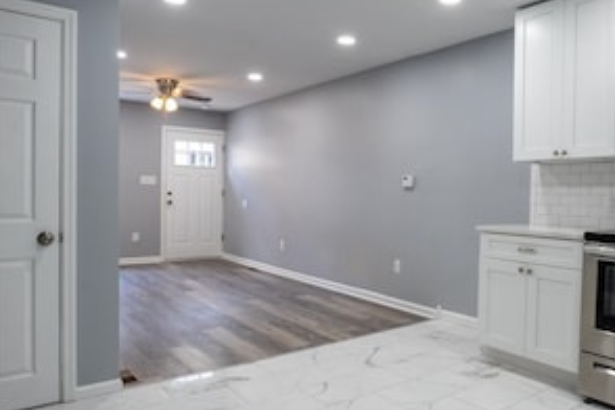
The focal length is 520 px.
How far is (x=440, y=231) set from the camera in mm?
4681

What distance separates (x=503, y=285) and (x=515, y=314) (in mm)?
210

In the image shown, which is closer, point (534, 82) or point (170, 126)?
point (534, 82)

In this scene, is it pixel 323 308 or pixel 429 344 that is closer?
pixel 429 344

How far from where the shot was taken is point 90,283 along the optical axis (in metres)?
3.16

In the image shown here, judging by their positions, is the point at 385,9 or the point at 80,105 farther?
the point at 385,9

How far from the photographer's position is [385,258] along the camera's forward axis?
536 cm

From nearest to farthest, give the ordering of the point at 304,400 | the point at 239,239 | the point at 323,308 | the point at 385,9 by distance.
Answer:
the point at 304,400
the point at 385,9
the point at 323,308
the point at 239,239

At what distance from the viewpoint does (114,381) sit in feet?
10.6

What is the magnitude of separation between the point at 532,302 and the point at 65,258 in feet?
9.08

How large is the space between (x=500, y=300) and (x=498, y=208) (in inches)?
40.5

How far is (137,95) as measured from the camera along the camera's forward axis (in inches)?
308

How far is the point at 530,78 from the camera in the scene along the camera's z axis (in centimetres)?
345

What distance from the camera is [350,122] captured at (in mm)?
5907

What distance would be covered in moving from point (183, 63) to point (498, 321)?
424cm

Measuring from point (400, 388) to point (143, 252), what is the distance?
6.08 meters

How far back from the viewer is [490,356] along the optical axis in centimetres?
353

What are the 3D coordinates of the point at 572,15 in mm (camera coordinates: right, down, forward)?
(1760, -1246, 3177)

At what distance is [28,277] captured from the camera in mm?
3000

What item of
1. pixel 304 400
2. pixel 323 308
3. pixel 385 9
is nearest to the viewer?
pixel 304 400

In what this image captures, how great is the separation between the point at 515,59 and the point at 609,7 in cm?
73

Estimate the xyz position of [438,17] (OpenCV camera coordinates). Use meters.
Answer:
(1.05, -1.45, 3.91)

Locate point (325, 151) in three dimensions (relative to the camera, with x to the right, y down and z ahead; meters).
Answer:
(0.28, -0.65, 6.35)
